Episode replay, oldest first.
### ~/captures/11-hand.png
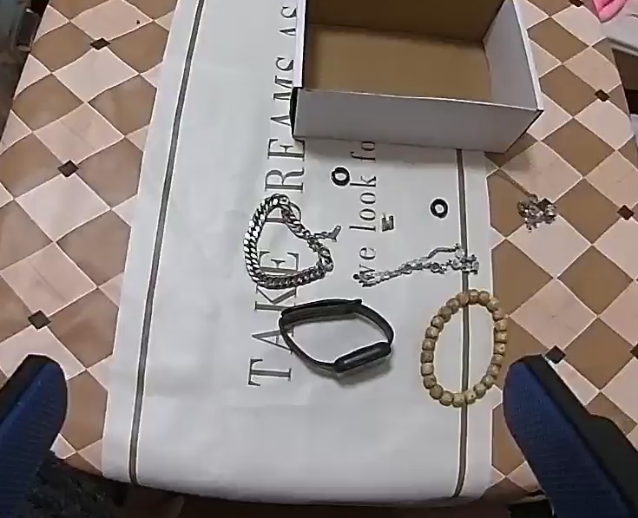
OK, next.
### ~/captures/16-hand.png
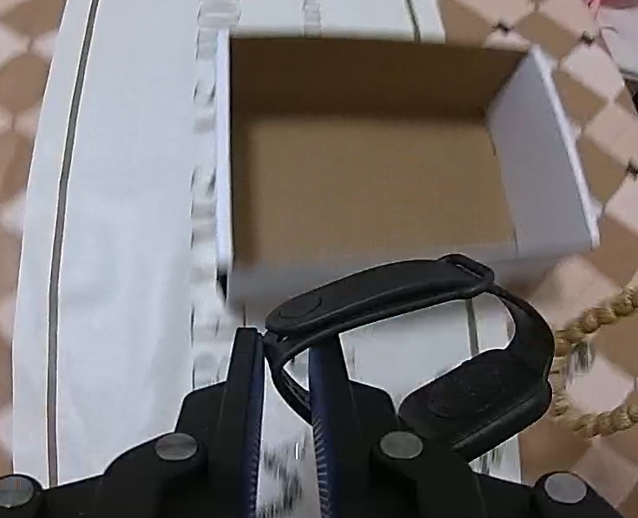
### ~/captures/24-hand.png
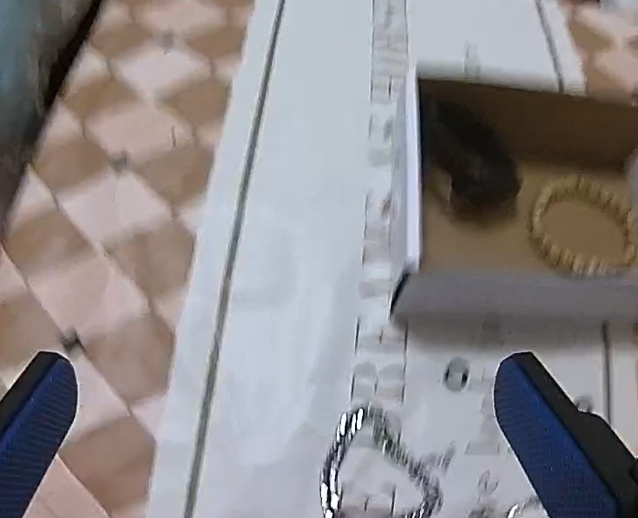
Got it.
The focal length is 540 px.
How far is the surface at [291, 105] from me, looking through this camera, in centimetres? About 35.0 cm
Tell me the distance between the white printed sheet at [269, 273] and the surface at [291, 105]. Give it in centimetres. About 12.4 cm
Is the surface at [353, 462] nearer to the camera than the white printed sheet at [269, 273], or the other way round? The surface at [353, 462]
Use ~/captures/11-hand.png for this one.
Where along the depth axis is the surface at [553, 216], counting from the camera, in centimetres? About 40.3 cm
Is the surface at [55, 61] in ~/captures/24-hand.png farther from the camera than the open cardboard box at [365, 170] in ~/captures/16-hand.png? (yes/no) Yes
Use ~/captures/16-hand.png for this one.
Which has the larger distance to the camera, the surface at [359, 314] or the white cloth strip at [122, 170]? The white cloth strip at [122, 170]
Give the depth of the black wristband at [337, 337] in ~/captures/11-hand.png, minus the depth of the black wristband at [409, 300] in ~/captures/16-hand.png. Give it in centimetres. 23.3 cm
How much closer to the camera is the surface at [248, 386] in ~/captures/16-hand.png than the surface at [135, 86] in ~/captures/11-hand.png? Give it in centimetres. 30.0 cm
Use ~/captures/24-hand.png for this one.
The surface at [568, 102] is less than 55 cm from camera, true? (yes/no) Yes
